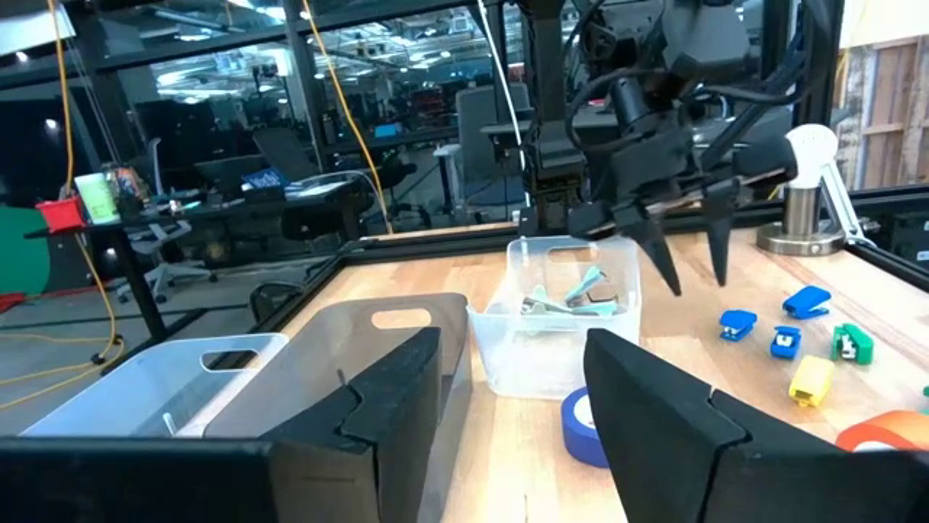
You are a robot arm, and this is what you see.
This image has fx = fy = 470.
Question: How far is the blue tape roll from my fingertips (centimetres)? Digits only.
Answer: 25.8

